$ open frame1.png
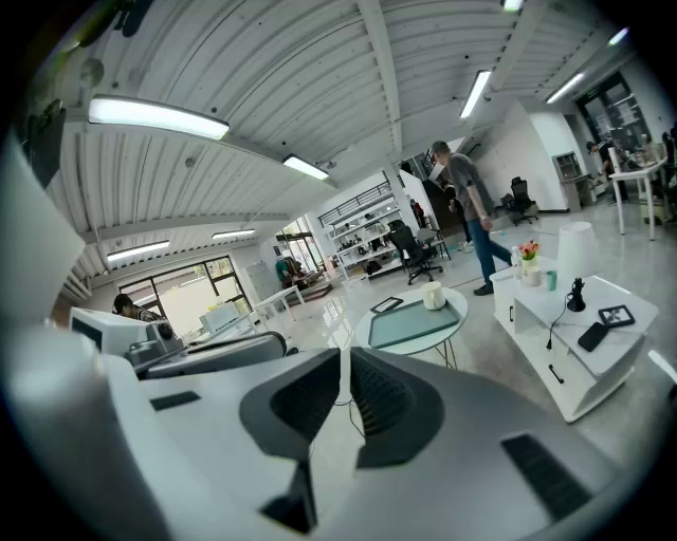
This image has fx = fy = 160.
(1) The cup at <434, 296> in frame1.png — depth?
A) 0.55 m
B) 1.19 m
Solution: A
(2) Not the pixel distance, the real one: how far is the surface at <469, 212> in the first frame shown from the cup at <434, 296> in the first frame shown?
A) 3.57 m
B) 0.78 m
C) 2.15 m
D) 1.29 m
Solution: D
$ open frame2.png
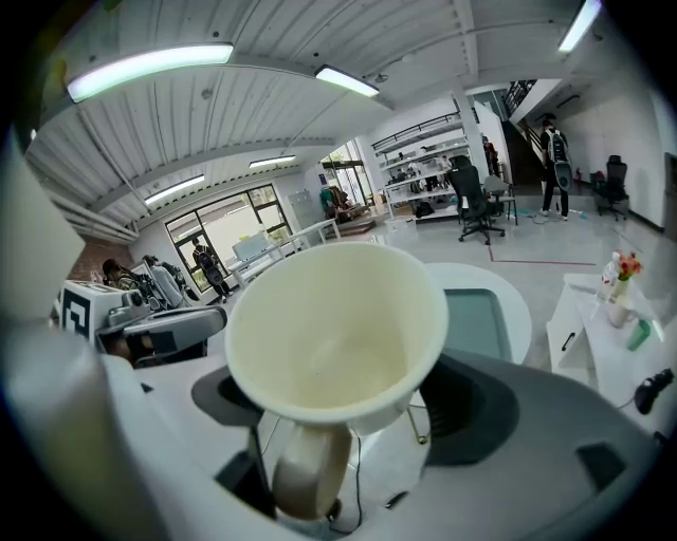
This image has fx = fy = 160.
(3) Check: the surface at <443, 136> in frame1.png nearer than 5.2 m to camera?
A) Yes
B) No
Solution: A
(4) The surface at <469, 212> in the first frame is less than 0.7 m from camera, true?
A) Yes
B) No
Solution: B
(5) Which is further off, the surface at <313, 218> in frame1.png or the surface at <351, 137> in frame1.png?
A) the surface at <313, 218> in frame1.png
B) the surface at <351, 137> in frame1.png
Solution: A
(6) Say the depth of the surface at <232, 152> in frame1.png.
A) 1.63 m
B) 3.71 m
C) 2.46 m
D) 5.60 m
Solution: A
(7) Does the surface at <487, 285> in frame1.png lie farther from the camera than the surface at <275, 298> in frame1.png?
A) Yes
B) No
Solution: B
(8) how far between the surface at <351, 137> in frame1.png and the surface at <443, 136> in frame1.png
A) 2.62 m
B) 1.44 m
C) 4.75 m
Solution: A
